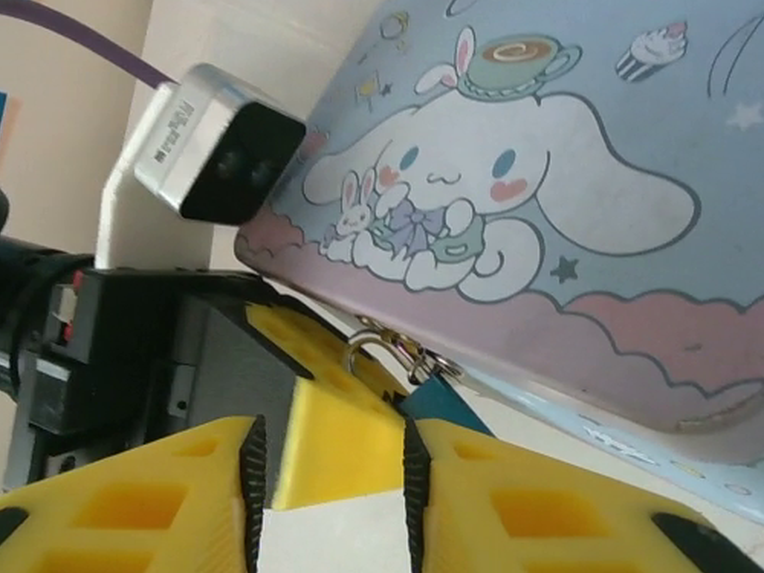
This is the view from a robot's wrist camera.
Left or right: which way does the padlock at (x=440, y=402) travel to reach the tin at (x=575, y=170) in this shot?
right

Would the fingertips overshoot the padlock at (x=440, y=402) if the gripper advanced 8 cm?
yes

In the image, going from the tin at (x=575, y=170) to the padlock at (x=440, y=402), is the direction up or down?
down

